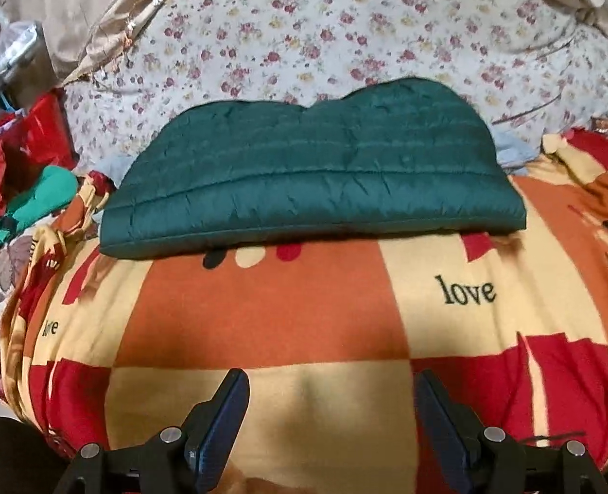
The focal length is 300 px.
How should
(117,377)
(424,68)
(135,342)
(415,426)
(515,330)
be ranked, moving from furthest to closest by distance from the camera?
(424,68), (135,342), (117,377), (515,330), (415,426)

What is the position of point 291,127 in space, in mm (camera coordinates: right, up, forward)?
(-15, 131, 310)

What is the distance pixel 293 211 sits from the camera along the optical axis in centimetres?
25.3

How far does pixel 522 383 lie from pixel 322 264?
19.1cm

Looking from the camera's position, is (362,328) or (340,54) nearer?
(362,328)

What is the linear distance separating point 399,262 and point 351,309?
6.4 centimetres

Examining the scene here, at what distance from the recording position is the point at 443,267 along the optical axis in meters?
0.233

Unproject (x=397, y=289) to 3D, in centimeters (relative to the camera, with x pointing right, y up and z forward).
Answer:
(7.4, -3.3, 22.8)

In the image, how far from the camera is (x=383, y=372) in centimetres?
18.2

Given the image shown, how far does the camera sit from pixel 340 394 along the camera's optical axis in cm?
17.7

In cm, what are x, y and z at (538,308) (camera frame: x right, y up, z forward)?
(18.7, -4.1, 18.2)

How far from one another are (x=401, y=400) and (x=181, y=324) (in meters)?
0.192

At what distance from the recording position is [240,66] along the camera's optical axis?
52.4cm

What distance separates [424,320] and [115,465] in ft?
0.678

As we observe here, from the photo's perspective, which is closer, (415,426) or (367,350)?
(415,426)

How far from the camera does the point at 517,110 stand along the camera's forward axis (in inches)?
16.97

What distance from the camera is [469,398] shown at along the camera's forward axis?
0.153 meters

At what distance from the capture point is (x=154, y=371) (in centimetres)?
21.4

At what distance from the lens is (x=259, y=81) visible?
1.718ft

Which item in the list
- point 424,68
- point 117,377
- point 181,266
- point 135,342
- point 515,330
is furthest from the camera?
point 424,68

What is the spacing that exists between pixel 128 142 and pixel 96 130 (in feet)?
0.477

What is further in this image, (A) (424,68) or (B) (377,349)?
(A) (424,68)

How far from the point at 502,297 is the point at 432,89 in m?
0.296
